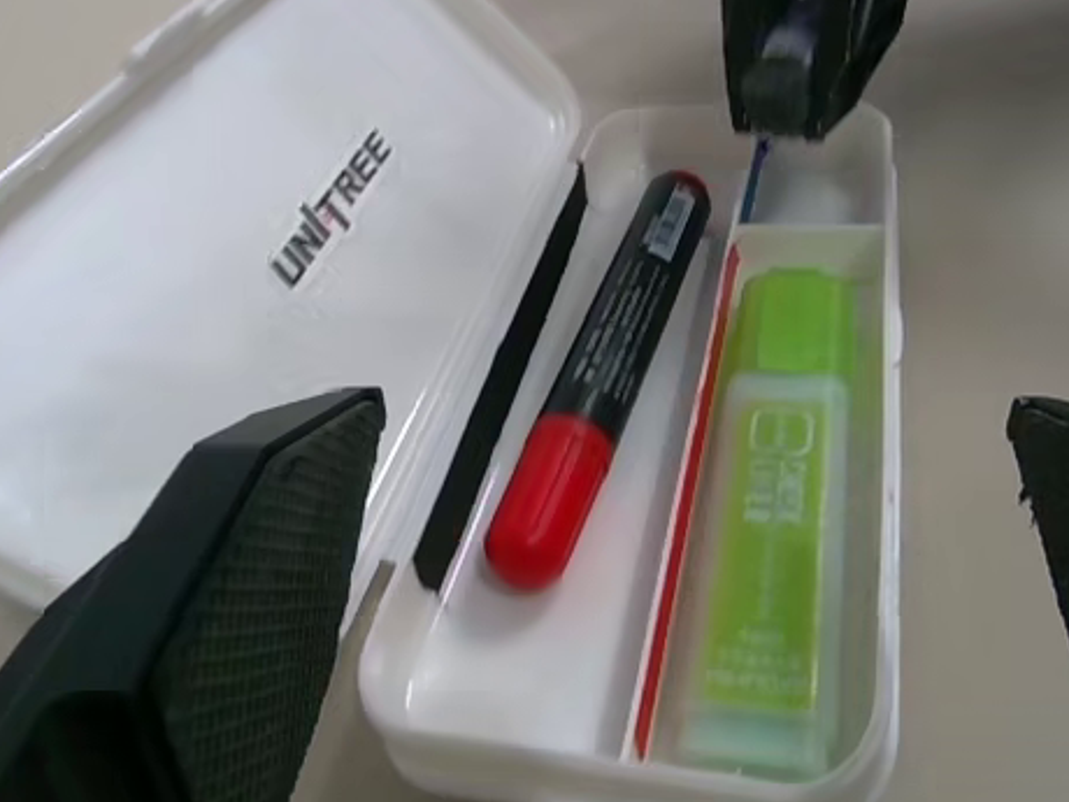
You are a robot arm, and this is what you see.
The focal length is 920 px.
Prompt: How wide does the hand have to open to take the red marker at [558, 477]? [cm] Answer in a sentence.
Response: The real-world width of the red marker at [558, 477] is close to 1.7 centimeters.

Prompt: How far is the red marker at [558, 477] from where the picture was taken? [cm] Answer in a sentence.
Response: The distance between the lens and the red marker at [558, 477] is 18.3 centimeters.

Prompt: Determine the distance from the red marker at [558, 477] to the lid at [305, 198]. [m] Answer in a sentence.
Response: Between the red marker at [558, 477] and the lid at [305, 198], the distance is 0.075 meters.

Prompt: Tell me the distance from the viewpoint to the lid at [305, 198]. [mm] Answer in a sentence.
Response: The estimated depth of the lid at [305, 198] from the camera is 183 millimeters.

